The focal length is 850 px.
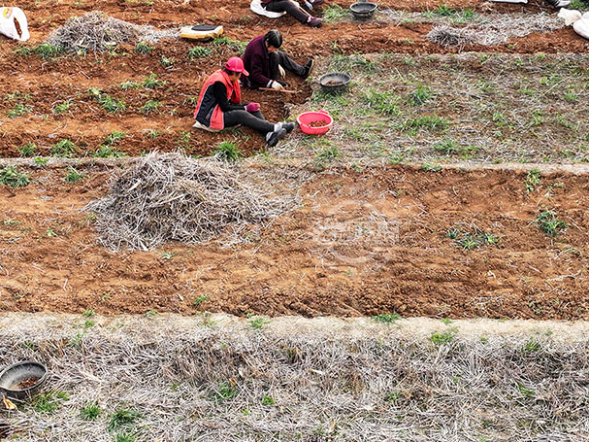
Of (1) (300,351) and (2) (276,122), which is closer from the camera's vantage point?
(1) (300,351)

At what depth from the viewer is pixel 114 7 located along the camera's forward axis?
1245 centimetres

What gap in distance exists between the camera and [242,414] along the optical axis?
21.8 feet

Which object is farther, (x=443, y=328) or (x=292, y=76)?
(x=292, y=76)

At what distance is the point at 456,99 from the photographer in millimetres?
10403

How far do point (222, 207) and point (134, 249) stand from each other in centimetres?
97

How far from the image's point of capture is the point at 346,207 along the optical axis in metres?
8.75

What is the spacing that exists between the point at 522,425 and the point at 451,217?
8.37 ft

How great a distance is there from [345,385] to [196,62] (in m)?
5.69

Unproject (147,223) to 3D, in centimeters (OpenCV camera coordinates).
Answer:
(-145, 3, 831)

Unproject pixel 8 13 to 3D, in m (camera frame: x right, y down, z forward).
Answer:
(-3.96, -2.88, 11.46)

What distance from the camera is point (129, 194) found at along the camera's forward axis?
8448mm

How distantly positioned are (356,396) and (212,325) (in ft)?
4.57

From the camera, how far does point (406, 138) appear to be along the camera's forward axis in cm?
973

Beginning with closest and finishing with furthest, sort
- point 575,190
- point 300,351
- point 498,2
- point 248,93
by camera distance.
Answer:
point 300,351 → point 575,190 → point 248,93 → point 498,2

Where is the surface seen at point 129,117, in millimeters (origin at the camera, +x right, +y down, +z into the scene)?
(-1998, -1258, 10168)

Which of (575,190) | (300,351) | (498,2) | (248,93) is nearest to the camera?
(300,351)

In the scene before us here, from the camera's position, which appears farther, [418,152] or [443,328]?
[418,152]

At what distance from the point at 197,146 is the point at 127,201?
4.68 feet

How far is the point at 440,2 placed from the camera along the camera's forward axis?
1258cm

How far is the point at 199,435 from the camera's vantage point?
6.48 metres

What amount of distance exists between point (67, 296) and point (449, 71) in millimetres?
5815

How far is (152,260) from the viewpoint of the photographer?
807cm
